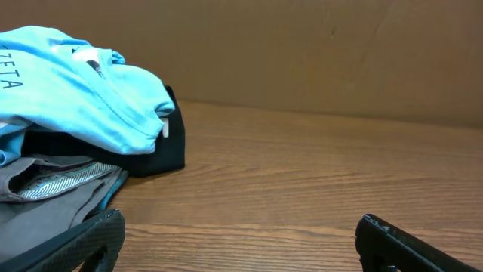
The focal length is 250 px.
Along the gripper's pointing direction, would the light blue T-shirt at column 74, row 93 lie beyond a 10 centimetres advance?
Yep
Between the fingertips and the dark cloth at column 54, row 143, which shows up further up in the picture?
The dark cloth at column 54, row 143
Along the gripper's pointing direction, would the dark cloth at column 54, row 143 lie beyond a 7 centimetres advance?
Yep
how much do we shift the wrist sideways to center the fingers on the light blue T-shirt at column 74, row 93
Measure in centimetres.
Left 18.2 centimetres
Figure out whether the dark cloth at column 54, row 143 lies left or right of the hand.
Left
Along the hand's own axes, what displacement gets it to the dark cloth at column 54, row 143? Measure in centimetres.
Left 20.7 centimetres, down 5.3 centimetres, forward 16.6 centimetres
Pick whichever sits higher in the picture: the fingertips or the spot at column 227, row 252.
The fingertips
